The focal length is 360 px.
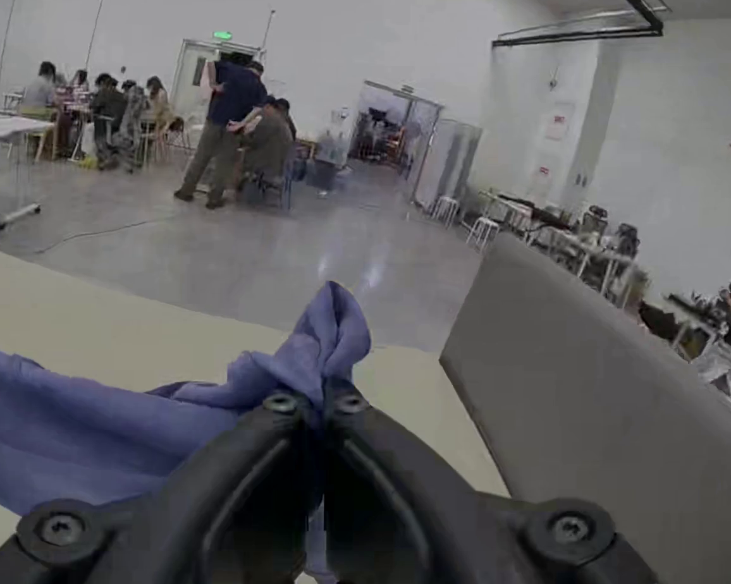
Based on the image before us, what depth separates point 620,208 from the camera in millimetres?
5775

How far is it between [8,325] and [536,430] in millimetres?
1396

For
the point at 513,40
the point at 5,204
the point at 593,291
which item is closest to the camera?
the point at 593,291

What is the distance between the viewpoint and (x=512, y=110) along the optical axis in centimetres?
675.1

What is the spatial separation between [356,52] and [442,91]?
189.5 centimetres

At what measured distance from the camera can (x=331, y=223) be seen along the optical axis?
171.23 inches

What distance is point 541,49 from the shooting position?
617.0cm

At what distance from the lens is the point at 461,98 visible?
21.089 ft

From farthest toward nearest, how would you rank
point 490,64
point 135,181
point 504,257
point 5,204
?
1. point 490,64
2. point 135,181
3. point 5,204
4. point 504,257

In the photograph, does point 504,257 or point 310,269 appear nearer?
point 504,257

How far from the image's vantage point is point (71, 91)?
3190 mm

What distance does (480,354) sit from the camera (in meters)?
1.071

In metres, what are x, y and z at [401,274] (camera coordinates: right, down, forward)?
(0.353, -0.166, 3.543)

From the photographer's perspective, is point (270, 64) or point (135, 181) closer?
point (135, 181)

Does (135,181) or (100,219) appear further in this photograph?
(135,181)

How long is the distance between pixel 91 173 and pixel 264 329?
3768 mm

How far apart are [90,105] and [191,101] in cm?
271.7

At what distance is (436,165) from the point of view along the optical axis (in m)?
6.363

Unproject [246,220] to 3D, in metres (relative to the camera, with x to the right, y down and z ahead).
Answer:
(-1.215, -0.712, 3.476)

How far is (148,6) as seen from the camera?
4167 millimetres

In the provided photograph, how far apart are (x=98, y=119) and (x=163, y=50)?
2918 millimetres

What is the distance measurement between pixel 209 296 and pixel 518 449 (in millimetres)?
1923

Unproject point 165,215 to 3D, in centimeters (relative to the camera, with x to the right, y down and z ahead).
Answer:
(-184.2, -66.1, 291.0)
